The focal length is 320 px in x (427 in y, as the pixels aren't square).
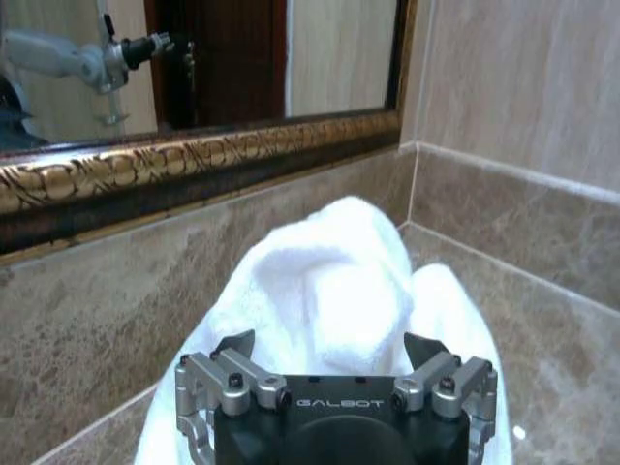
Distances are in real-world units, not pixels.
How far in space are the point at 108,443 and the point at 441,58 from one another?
61.3cm

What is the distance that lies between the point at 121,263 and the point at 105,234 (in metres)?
0.020

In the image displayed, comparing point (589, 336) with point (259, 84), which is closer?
point (589, 336)

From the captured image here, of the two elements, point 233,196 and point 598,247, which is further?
point 598,247

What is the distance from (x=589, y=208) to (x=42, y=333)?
62.9 centimetres

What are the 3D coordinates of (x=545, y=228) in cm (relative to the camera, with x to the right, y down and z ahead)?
(36.0, -1.0, 48.6)

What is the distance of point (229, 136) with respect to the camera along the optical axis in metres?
0.298

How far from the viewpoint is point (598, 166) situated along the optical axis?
1.459 feet

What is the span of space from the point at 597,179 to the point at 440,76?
26.3cm

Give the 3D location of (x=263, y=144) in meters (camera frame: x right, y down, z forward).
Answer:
(-0.052, -0.072, 0.330)

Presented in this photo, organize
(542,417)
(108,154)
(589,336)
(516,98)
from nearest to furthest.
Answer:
(108,154), (542,417), (589,336), (516,98)

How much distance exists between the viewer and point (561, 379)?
0.327m

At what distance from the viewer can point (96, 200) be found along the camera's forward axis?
22.5 centimetres

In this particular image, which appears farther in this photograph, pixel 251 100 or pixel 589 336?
pixel 251 100

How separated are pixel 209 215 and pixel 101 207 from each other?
9.0 cm

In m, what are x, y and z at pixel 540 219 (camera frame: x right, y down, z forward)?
(0.353, -0.020, 0.489)

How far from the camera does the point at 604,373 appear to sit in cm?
34.2

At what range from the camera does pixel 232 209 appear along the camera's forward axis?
0.318 m

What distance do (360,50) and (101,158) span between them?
0.573m

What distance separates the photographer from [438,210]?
1.952 ft

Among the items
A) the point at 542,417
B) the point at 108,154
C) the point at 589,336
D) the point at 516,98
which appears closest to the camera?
the point at 108,154

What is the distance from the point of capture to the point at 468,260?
52.6 centimetres

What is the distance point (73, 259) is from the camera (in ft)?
0.717
